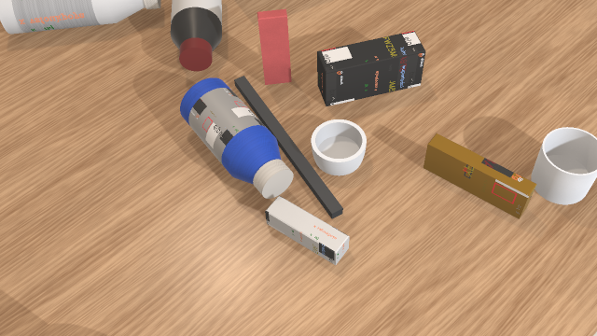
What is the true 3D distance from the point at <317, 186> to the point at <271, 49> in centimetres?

13.3 cm

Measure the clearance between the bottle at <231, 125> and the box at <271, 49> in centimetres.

4.0 cm

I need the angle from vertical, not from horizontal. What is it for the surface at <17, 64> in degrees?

90 deg

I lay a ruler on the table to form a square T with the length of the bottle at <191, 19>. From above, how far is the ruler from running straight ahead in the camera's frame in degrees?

86 deg

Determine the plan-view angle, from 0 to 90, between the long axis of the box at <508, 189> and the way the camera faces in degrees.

50 deg

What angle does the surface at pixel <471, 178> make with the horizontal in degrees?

90 deg

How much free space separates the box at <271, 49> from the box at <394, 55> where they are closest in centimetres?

2.5 cm

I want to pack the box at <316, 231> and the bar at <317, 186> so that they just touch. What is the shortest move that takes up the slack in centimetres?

1.5 cm

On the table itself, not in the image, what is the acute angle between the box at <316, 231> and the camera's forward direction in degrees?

52 deg

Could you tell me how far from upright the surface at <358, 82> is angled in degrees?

0 deg

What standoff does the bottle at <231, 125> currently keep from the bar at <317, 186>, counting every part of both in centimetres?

1.1 cm

